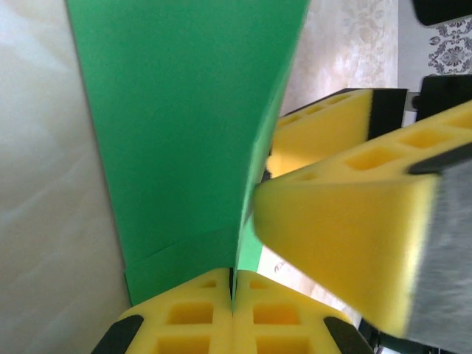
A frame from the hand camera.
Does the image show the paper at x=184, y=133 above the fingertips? Yes
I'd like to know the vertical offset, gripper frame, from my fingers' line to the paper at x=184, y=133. Up by 5.0 centimetres
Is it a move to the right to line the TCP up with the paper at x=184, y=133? No
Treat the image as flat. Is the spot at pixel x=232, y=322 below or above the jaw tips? Below
